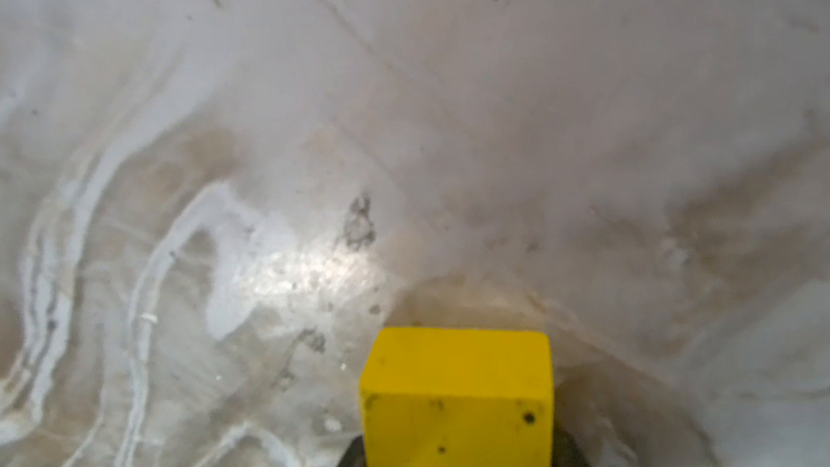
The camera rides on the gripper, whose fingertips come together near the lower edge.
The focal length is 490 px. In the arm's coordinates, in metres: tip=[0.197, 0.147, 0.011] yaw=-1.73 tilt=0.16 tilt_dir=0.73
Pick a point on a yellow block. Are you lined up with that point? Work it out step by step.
Yellow block: pixel (456, 389)
Where the gripper would land: (467, 463)
Error right in the picture ≈ 0.000 m
Error up in the picture ≈ 0.027 m
Picture right, in the arm's axes = (cos(yaw), sin(yaw)) = (cos(-1.73), sin(-1.73)) = (-0.159, -0.987)
Picture up, in the arm's axes = (-sin(yaw), cos(yaw)) = (0.987, -0.159)
Move = error right × picture right + error up × picture up = 0.000 × (-0.159, -0.987) + 0.027 × (0.987, -0.159) = (0.027, -0.004) m
Target = tip + move = (0.197, 0.147) + (0.027, -0.004) = (0.224, 0.143) m
Distance to move = √(0.027² + (-0.004)²) = 0.027 m
Lined up (within 0.02 m)? 0.027 ≥ 0.02, so no
